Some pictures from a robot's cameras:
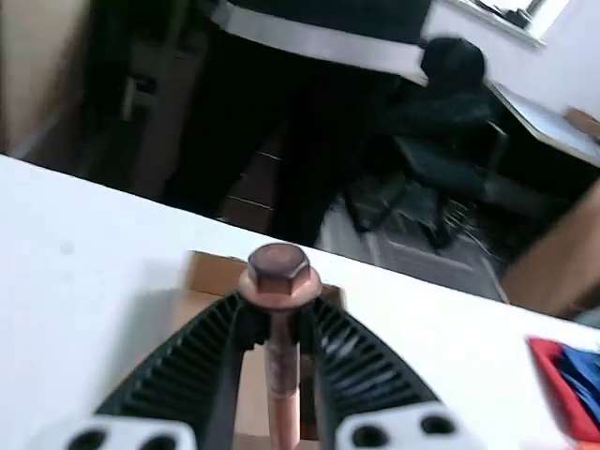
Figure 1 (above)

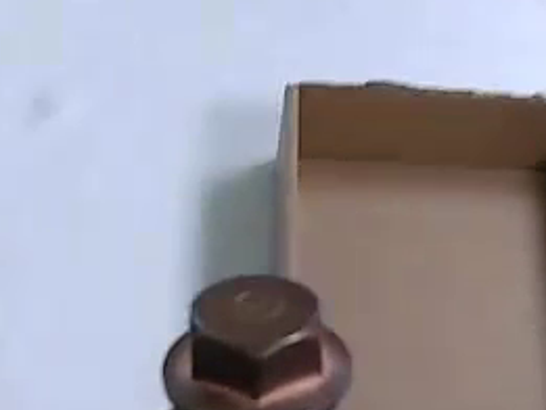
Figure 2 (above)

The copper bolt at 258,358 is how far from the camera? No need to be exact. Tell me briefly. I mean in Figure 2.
Looks like 11cm.

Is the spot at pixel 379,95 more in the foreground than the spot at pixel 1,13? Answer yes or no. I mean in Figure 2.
Yes

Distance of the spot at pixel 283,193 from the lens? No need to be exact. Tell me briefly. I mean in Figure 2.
41cm from the camera.

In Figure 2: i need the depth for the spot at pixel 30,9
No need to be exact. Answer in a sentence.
The camera is 51cm from the spot at pixel 30,9.

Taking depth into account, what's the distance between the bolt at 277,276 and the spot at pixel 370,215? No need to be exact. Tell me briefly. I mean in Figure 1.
Around 213cm.

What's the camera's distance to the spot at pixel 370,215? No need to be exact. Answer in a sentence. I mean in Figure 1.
It's roughly 221cm from the lens.

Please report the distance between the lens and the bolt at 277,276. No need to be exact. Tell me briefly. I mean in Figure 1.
Roughly 11cm.

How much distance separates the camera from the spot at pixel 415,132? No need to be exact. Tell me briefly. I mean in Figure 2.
Roughly 44cm from the viewpoint.

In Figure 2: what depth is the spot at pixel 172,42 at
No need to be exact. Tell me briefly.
Approximately 50cm.

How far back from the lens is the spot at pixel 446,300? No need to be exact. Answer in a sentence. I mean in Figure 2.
Its depth is about 42cm.

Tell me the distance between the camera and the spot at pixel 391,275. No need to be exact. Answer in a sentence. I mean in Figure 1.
I'd estimate 58cm.

